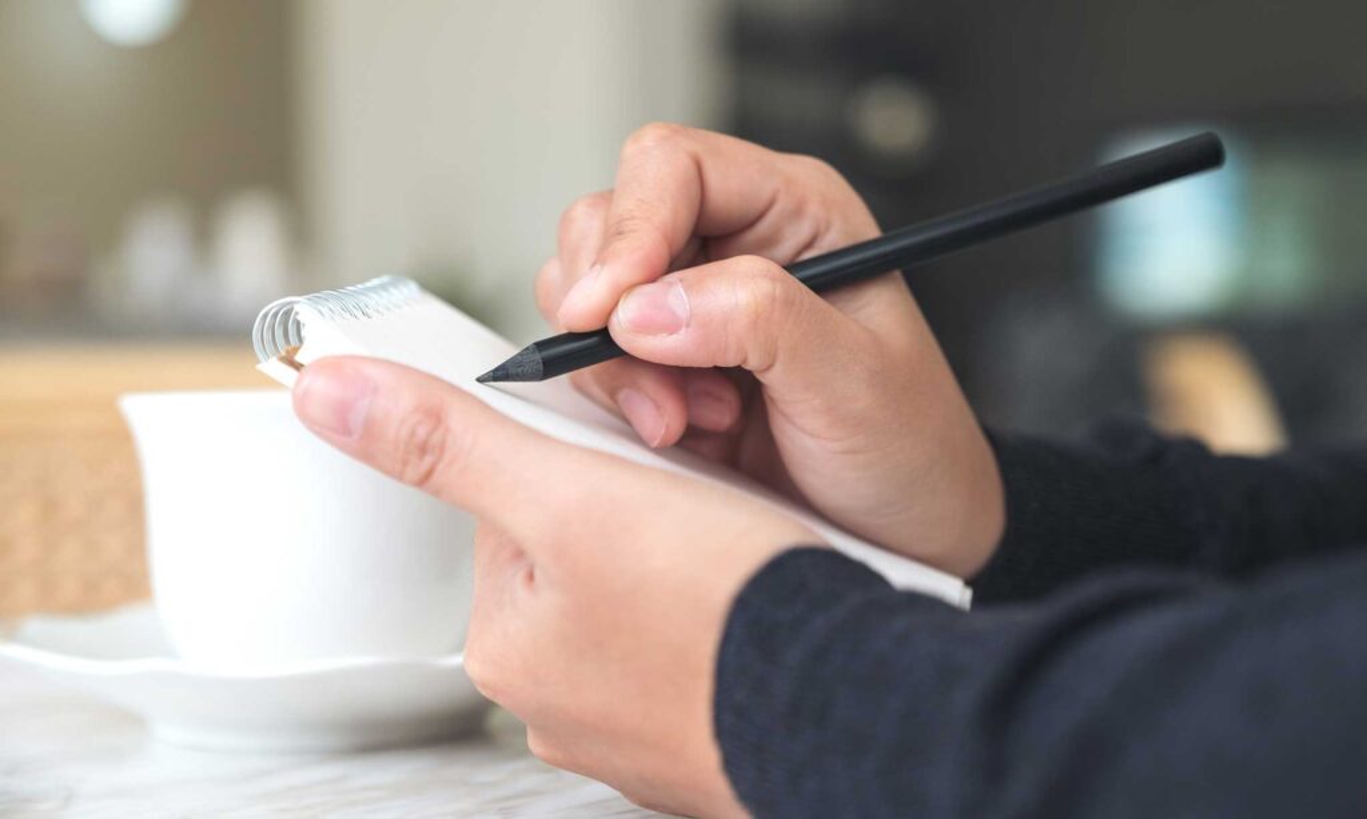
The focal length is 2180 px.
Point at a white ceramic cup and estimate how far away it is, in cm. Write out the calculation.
Location: (289, 538)
Edges: (119, 404), (463, 634)
Span in pixels = sqrt((463 - 119)^2 + (634 - 404)^2) = 414 px
True span ≈ 8.7 cm
Distance from the camera = focal length * true span / span in pixels = 2180 * 8.7 / 414 = 45.8 cm
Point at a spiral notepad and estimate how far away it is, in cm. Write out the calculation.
Location: (535, 407)
Edges: (274, 303), (968, 592)
Span in pixels = sqrt((968 - 274)^2 + (592 - 303)^2) = 752 px
True span ≈ 15.4 cm
Distance from the camera = focal length * true span / span in pixels = 2180 * 15.4 / 752 = 44.6 cm
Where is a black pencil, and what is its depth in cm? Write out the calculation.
Location: (915, 242)
Edges: (482, 378), (1220, 150)
Span in pixels = sqrt((1220 - 482)^2 + (378 - 150)^2) = 772 px
True span ≈ 17.3 cm
Distance from the camera = focal length * true span / span in pixels = 2180 * 17.3 / 772 = 48.9 cm
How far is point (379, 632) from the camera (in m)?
0.46
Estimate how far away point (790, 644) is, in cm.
35.4
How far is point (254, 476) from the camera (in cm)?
45.1
